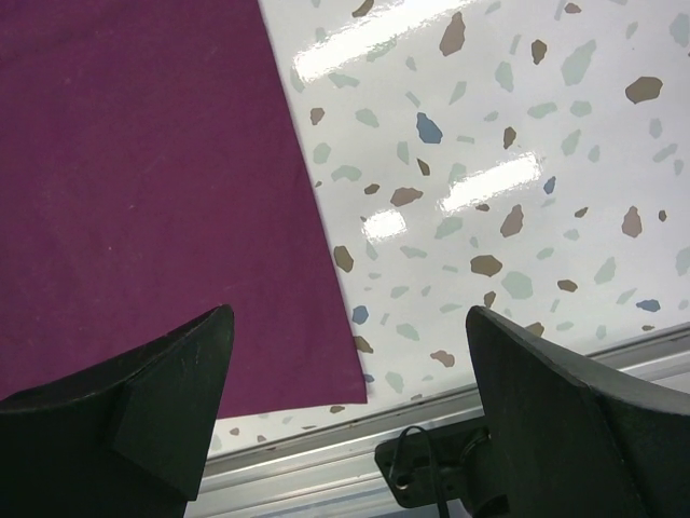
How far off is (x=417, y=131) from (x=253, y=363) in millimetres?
216

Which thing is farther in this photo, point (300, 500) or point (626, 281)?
point (300, 500)

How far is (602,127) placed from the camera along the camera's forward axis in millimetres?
251

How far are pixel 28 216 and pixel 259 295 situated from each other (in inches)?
7.09

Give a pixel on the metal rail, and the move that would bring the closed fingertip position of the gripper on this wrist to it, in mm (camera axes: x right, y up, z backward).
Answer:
[323, 459], offset (-25, -153, -225)

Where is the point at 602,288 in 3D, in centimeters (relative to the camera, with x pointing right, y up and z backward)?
(17.0, -1.6, -28.8)

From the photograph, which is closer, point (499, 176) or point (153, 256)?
point (499, 176)

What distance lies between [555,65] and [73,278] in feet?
1.204

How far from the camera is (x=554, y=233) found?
0.278 meters

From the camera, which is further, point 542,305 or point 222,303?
point 222,303

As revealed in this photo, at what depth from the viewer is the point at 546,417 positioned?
89mm

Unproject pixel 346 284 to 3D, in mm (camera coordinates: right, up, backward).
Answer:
(-5, -13, -307)

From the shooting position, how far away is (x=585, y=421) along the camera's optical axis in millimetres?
73

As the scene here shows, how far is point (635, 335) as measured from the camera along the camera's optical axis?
298 millimetres

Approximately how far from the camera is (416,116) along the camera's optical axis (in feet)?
0.850

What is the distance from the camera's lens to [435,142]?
26.4 cm

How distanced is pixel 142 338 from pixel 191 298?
0.201ft

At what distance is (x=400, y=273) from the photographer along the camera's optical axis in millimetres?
300
